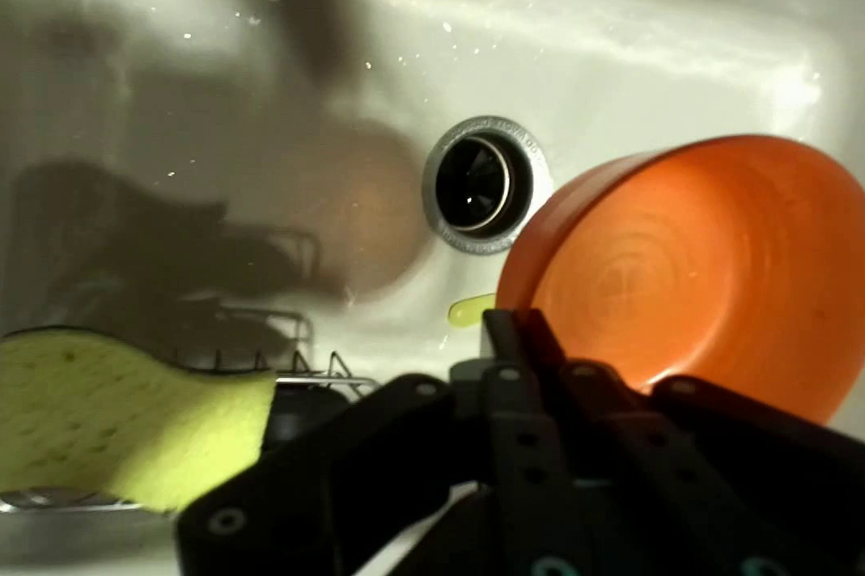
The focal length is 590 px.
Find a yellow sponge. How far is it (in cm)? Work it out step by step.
Position in the image: (125, 427)
Opposite edges: (121, 497), (135, 349)
Apparent size = √((135 − 121)² + (497 − 349)²) = 149 px
Real size ≈ 7.0 cm
Distance from the camera = focal length × real size ÷ apparent size = 590 × 7.0 ÷ 149 = 27.7 cm
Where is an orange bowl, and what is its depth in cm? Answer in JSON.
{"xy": [697, 261], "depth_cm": 21.5}
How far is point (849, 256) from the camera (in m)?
0.182
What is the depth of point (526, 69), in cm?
47.2
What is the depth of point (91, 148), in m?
0.380
